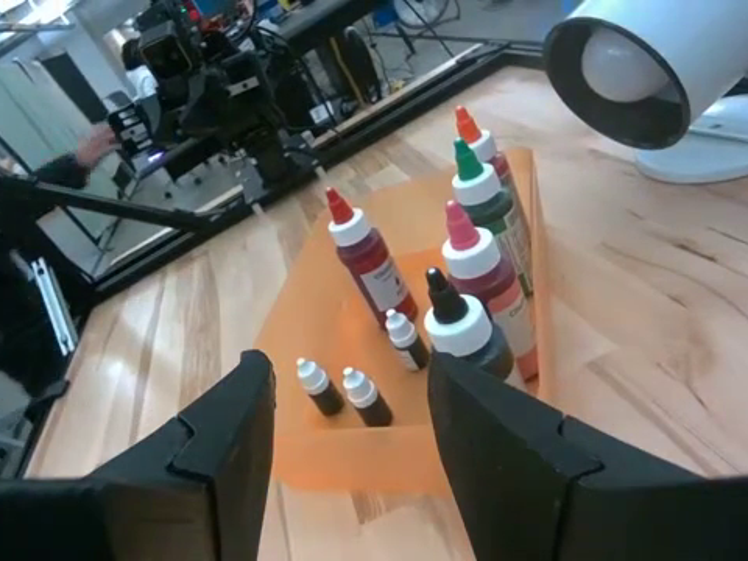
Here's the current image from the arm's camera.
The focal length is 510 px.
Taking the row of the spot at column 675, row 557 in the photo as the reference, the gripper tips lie above it.
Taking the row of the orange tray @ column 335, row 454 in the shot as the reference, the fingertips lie above it.
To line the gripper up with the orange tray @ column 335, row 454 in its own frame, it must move 12.1 cm down.
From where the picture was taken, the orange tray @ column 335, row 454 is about 26.8 cm away.
